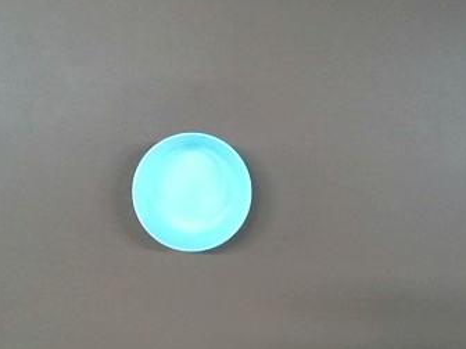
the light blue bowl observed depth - 57.9 centimetres.
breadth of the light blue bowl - 12.3 centimetres.
